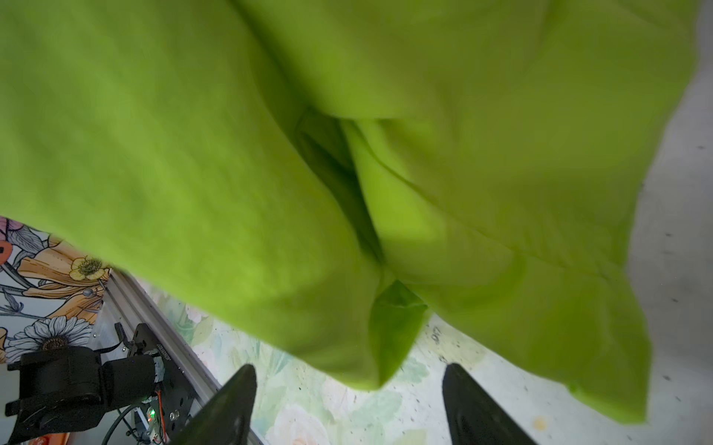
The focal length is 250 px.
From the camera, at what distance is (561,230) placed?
0.15 meters

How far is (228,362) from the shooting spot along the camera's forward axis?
0.33m

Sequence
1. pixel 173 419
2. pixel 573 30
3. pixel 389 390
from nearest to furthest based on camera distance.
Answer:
1. pixel 573 30
2. pixel 389 390
3. pixel 173 419

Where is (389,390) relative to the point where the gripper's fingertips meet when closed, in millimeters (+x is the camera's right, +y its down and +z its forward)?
(35, 78, 124)

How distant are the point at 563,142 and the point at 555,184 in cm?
2.1

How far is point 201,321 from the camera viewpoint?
1.208 ft

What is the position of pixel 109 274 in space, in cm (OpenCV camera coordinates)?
(-53.9, 8.3, 55.6)

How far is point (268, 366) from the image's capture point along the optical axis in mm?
291

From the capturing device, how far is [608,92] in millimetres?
138

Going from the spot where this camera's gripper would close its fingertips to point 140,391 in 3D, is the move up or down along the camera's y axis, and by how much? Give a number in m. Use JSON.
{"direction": "down", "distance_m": 0.151}

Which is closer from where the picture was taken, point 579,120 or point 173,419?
point 579,120

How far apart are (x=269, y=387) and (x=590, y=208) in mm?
328

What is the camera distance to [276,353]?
0.944 feet

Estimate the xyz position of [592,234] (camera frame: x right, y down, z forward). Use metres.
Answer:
(0.148, 0.000, 0.153)

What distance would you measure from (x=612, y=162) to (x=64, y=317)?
85.9 cm

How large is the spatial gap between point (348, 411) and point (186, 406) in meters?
0.25

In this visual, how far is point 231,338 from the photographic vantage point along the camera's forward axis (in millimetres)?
330

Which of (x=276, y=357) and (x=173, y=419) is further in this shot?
(x=173, y=419)

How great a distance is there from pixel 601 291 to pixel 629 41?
130mm

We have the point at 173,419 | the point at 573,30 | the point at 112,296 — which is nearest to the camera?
the point at 573,30

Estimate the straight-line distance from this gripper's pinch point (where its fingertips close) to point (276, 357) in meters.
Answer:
0.23

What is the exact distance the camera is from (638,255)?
5.99 inches

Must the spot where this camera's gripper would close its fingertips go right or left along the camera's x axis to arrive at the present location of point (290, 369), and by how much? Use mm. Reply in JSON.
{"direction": "left", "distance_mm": 65}

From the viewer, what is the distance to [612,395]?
14.0cm

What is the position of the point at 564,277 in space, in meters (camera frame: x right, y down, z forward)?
(0.125, 0.024, 0.145)

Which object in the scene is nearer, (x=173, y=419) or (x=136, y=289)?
(x=173, y=419)

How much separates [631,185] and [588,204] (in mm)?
26
